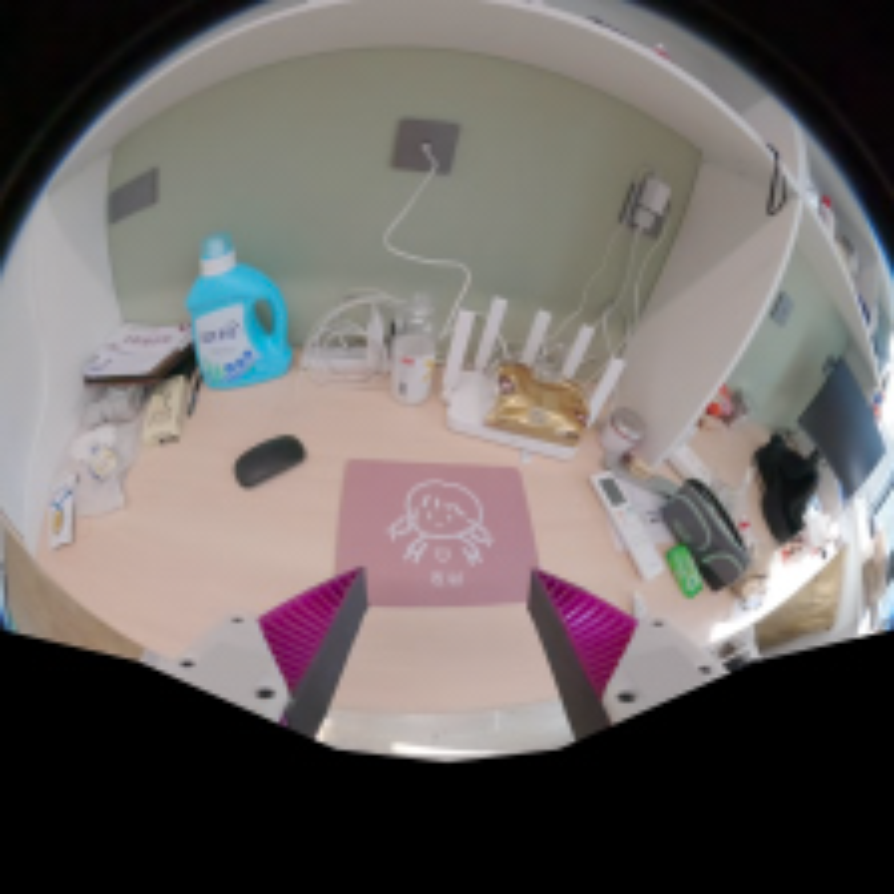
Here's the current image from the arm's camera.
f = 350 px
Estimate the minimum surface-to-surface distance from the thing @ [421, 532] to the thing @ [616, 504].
around 4.6 inches
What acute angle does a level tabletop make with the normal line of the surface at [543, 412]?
around 40 deg
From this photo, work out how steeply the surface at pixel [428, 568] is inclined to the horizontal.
around 0 deg
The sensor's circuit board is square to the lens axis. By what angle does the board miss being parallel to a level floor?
around 41 deg
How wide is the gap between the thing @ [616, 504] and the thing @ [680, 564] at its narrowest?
around 1.1 inches
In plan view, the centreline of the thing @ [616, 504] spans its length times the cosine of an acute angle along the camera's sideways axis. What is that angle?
around 72 deg
